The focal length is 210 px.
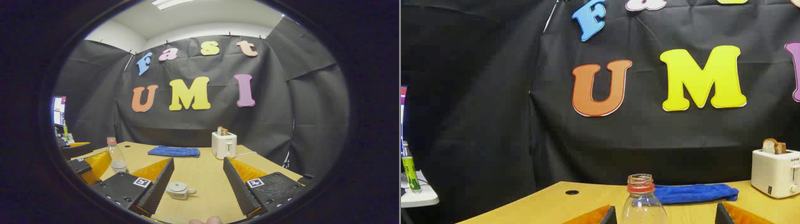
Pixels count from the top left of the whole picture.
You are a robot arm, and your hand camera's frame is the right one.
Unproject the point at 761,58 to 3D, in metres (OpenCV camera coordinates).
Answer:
(0.623, -0.271, 0.599)

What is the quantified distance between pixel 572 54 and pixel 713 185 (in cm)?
92.1

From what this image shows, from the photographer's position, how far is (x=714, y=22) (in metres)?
0.709

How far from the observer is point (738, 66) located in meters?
0.632

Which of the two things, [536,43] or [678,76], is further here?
[536,43]

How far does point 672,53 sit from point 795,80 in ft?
1.766

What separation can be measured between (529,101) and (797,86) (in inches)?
49.01

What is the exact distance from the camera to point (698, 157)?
64.9 cm

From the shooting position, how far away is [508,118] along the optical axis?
921mm

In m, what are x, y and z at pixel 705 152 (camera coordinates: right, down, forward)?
(0.374, 0.166, 0.640)

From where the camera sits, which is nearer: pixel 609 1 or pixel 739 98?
pixel 739 98

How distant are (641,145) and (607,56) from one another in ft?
1.586

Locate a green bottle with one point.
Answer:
(410,168)

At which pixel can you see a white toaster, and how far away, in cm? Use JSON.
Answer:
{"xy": [778, 171], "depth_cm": 35.4}

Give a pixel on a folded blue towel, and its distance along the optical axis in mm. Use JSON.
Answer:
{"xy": [696, 193], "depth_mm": 513}

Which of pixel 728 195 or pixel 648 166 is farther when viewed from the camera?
pixel 648 166

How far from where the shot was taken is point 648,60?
2.637 feet

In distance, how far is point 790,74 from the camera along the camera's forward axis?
52.4 cm

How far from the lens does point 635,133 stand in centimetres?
75.3

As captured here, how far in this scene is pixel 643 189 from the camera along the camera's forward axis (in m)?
0.178
